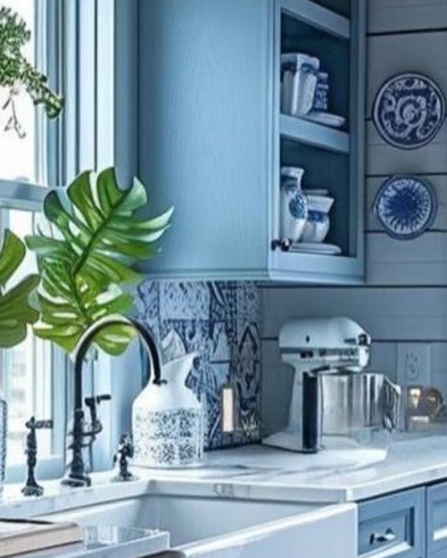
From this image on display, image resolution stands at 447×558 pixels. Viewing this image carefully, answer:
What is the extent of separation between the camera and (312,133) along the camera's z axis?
425cm

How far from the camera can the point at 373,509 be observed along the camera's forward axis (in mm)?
3495

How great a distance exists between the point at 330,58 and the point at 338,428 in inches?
39.7

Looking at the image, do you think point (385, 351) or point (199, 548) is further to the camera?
point (385, 351)

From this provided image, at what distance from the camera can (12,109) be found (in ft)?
12.0

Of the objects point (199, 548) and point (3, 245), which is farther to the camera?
point (3, 245)

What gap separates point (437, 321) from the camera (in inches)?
179

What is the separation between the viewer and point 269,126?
396cm

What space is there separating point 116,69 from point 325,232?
807mm

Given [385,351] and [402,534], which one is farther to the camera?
[385,351]

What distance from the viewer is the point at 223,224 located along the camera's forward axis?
3.97 metres

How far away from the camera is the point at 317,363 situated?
4243 mm

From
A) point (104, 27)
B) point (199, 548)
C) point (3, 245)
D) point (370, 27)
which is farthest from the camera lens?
point (370, 27)

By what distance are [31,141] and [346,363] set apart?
1056 mm

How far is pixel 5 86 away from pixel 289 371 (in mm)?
1595

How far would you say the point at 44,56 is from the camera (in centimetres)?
385

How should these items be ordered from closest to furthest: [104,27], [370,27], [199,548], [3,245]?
[199,548]
[3,245]
[104,27]
[370,27]

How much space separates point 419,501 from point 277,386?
0.96 m

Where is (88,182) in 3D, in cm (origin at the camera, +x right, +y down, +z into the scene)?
(-29, -21, 356)

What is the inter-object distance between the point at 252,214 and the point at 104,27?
558mm

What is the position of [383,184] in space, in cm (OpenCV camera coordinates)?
(44, -26, 460)

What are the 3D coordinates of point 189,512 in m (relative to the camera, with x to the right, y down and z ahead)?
(-0.07, 0.48, 3.44)

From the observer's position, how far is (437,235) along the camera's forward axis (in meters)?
4.55
